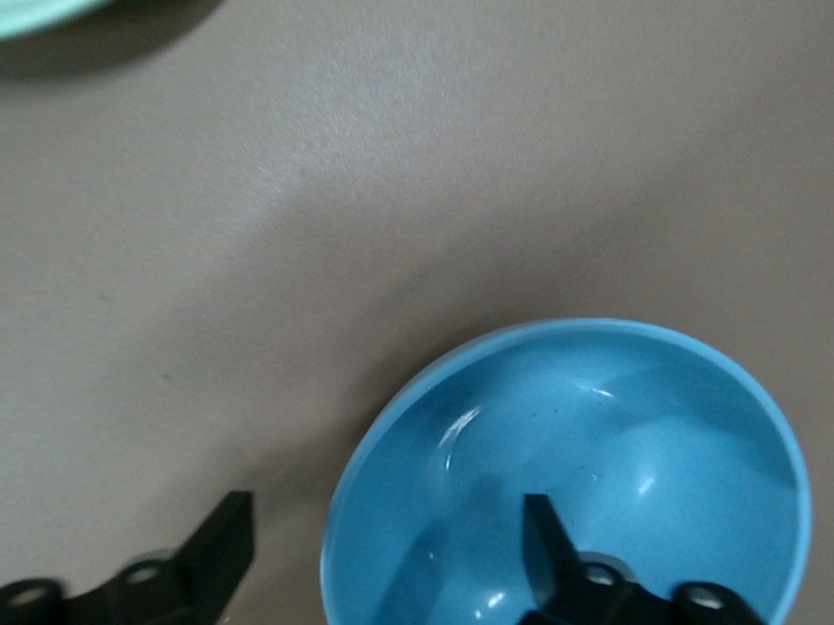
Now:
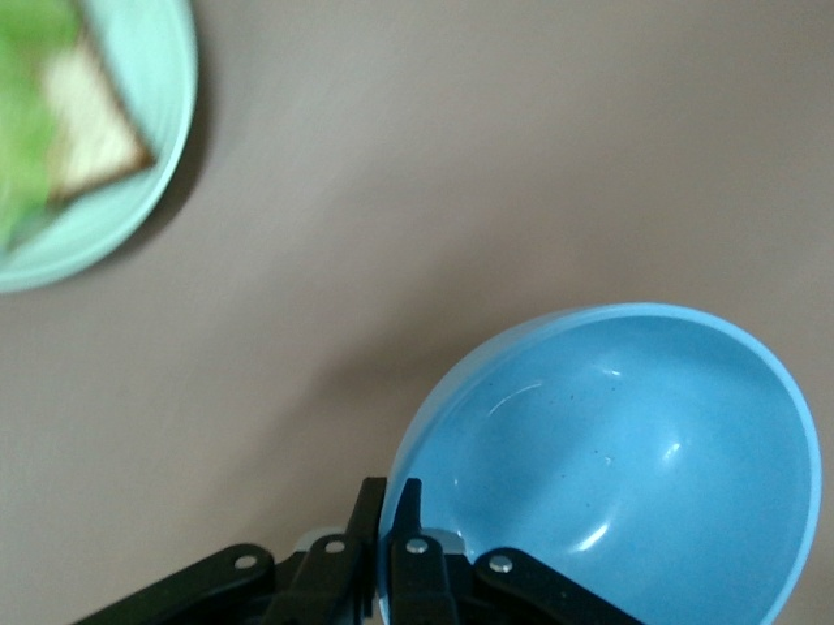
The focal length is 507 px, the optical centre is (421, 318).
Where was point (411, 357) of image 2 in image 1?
[590, 287]
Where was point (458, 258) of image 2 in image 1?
[692, 125]
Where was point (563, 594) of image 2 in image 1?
on the gripper
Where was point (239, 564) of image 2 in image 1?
on the gripper
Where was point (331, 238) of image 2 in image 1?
[493, 60]
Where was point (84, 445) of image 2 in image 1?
[37, 375]
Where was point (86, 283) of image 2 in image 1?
[69, 85]
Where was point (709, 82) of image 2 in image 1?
out of view
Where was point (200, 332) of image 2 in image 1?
[251, 200]
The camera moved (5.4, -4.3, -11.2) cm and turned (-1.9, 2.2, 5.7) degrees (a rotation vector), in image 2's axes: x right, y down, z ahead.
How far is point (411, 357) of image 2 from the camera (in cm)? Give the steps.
Match in image 1: (590, 287)
Lens distortion: small
With the camera's turn undone = (590, 287) rotated by (1.9, -2.2, -5.7) degrees = (564, 255)
Parallax in x = 564 - 411 = 153 px
Pixels from centre = 564 - 421 = 143 px
Depth = (focal length * move right - pixels from centre * move ahead) / parallax = (507 * 5.4 - 143 * (-11.2)) / 153 = (2737.8 - (-1601.6)) / 153 = 4339.4 / 153 = 28.4 cm
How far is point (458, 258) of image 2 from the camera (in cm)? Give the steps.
Match in image 1: (692, 125)
Lens distortion: small
With the camera's turn undone = (692, 125) rotated by (1.9, -2.2, -5.7) degrees = (650, 84)
Parallax in x = 650 - 458 = 192 px
Pixels from centre = 650 - 421 = 229 px
Depth = (focal length * move right - pixels from centre * move ahead) / parallax = (507 * 5.4 - 229 * (-11.2)) / 192 = (2737.8 - (-2564.8)) / 192 = 5302.6 / 192 = 27.6 cm
